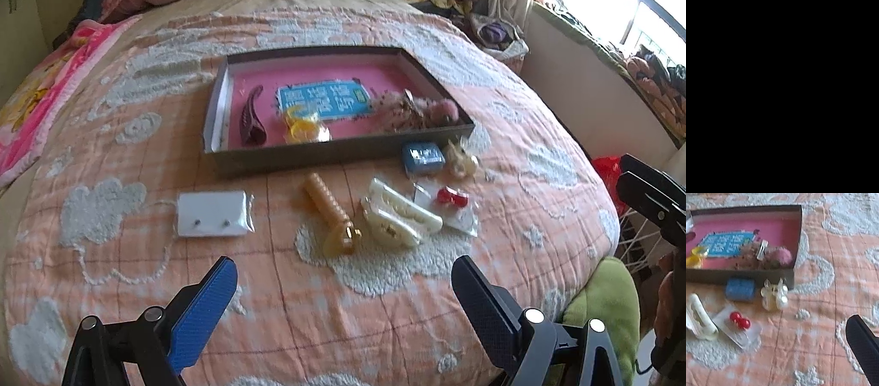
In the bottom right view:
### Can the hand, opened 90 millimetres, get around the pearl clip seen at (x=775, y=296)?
yes

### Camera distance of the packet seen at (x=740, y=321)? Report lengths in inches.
10.6 inches

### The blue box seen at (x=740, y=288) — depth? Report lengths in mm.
302 millimetres

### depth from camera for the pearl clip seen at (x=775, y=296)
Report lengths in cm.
28.6 centimetres

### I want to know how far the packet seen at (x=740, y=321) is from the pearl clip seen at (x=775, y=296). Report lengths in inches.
2.4 inches

